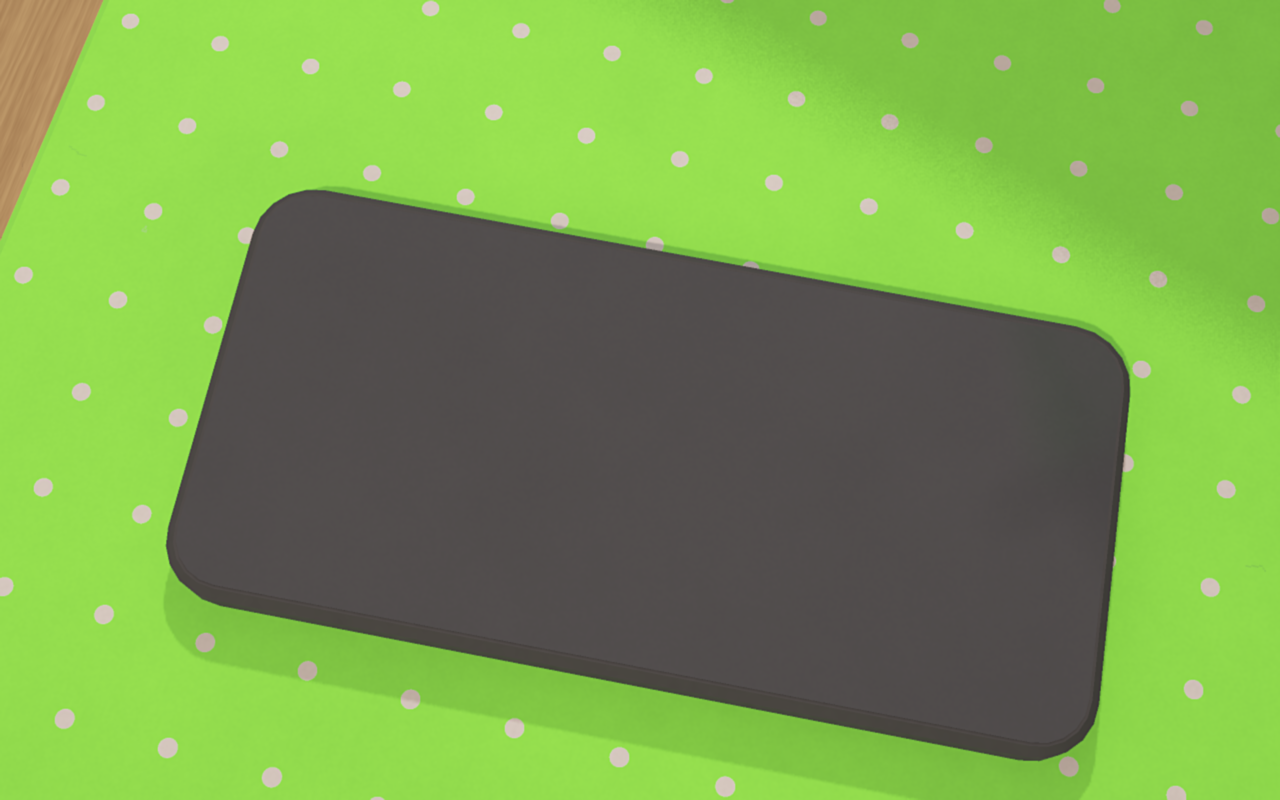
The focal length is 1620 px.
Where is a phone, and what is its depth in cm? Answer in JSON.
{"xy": [662, 473], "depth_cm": 25.1}
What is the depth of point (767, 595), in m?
0.25
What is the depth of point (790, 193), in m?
0.28
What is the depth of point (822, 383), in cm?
25.6
